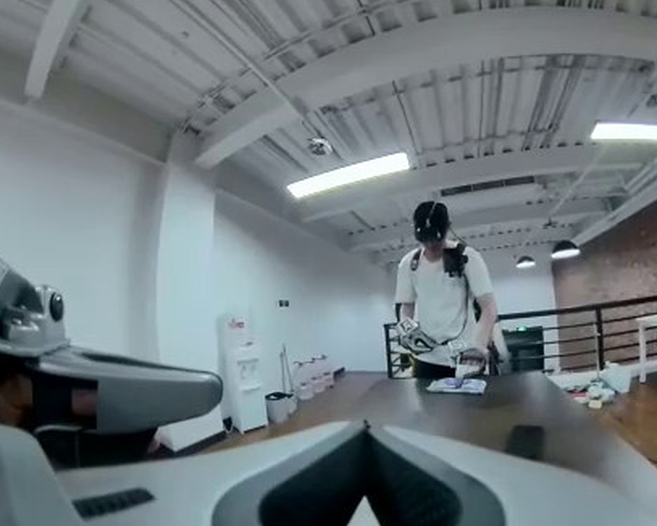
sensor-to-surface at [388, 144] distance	2.7 meters
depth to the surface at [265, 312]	3.2 meters
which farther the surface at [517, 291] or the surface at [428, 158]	the surface at [517, 291]
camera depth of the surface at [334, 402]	3.0 meters
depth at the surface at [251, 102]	1.9 meters
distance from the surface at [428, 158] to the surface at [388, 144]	0.6 meters
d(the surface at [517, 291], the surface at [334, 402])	4.9 meters
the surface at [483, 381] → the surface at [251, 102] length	2.6 meters
